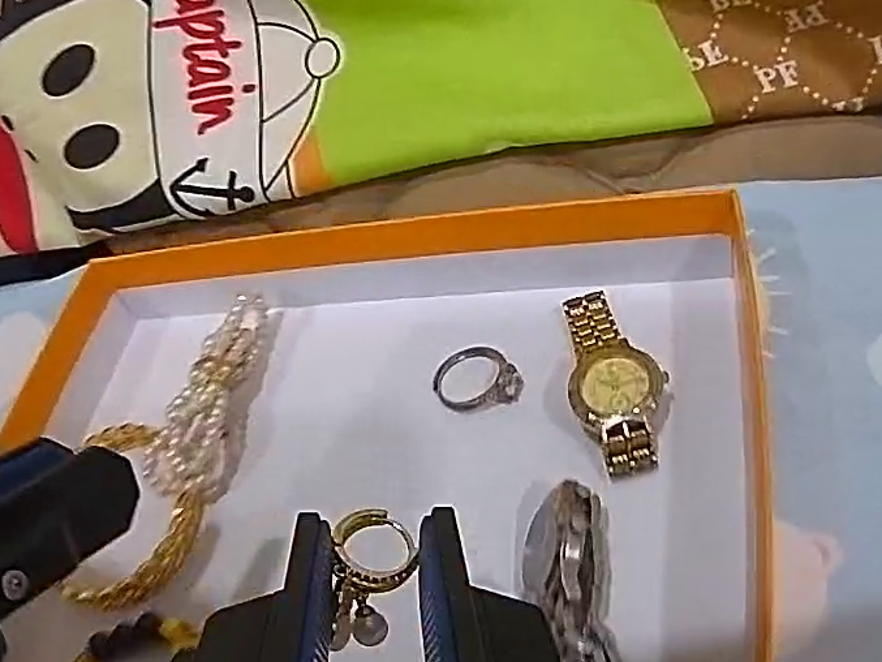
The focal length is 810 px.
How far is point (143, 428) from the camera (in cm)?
23.9
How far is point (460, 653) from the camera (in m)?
0.087
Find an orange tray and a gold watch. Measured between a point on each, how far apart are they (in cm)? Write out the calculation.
Orange tray: pixel (758, 456), depth ≈ 15.1 cm
Gold watch: pixel (611, 395), depth ≈ 18.5 cm
Gap across the image ≈ 2.5 cm
Depth gap = 18.5 − 15.1 = 3.4 cm
Total distance = √(gap across the image² + depth gap²) = √(2.5² + 3.4²) = 4.2 cm
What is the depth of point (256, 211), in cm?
34.7
